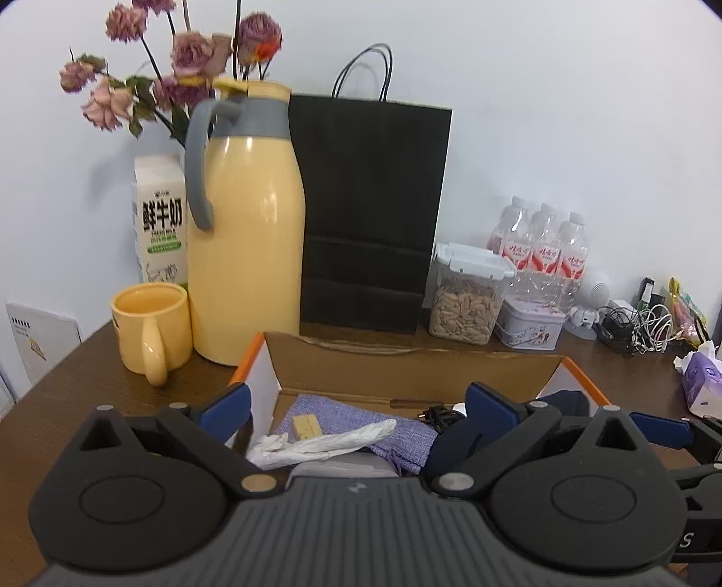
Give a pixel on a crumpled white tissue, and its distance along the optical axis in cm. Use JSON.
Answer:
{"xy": [316, 445], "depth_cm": 17.6}

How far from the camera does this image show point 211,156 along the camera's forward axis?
29.5 centimetres

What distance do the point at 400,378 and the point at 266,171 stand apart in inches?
9.70

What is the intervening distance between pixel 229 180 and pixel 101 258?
21.12 inches

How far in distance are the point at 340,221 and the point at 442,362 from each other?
24.2cm

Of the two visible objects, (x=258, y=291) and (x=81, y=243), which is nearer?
(x=258, y=291)

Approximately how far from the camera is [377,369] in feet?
1.062

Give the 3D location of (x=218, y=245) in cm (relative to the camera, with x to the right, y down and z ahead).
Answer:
(-14.0, -5.7, 31.3)

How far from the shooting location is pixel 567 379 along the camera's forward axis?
0.308 m

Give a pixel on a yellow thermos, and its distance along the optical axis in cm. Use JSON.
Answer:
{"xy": [246, 226], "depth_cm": 31.4}

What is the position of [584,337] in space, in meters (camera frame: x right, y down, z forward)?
(0.444, 0.070, 0.556)

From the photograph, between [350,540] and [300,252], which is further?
[300,252]

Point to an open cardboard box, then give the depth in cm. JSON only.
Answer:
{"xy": [406, 366], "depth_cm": 32.3}

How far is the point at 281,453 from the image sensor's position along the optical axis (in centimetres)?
17.5

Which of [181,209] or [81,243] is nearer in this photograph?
[181,209]

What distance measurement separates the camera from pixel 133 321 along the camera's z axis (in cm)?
28.8

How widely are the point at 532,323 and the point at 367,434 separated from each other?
0.395m

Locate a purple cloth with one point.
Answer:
(352, 422)

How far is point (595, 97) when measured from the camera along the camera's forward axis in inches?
17.34

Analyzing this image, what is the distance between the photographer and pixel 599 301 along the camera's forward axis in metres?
0.533

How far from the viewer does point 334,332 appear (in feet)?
1.576
